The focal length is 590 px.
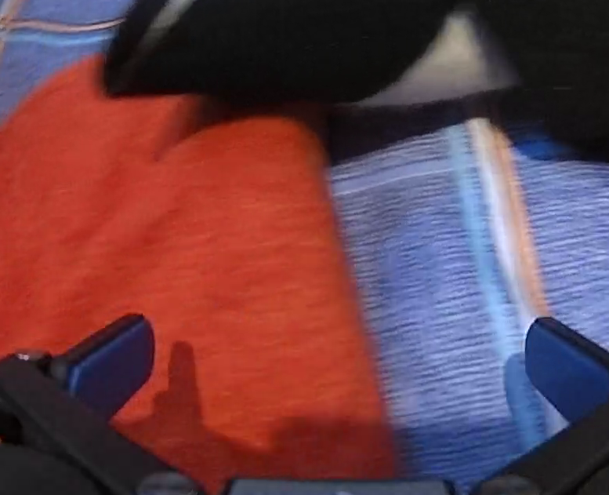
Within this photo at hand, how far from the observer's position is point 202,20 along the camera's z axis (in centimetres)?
17.2

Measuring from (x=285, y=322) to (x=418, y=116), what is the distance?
11.9cm

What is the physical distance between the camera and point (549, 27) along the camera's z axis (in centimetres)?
17.7

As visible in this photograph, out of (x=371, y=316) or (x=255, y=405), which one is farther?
(x=371, y=316)

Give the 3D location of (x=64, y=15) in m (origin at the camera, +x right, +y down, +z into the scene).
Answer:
(-0.169, -0.156, 0.357)

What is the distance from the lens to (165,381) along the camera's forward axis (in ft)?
0.578

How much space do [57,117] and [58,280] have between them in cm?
9.2

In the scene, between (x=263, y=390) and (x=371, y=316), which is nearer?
(x=263, y=390)

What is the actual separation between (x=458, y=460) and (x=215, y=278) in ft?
0.331

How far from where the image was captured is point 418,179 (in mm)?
234

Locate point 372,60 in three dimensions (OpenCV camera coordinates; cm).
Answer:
(2.4, -6.5, 19.5)

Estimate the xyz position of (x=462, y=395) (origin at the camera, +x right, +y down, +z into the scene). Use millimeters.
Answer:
(53, 52, 191)

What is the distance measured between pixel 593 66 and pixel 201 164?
0.472 feet

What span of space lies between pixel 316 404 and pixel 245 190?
7.5 cm

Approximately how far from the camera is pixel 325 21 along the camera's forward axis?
18.4cm

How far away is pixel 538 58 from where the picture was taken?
7.19 inches

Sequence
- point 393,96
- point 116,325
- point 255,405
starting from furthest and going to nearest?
point 393,96, point 255,405, point 116,325

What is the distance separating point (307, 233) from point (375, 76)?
6.2cm

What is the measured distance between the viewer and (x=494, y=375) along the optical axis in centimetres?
19.0

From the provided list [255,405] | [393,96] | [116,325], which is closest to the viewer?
[116,325]

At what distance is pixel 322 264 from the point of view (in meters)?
0.187

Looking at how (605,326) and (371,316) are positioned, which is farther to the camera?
(371,316)

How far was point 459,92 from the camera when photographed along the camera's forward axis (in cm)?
20.8
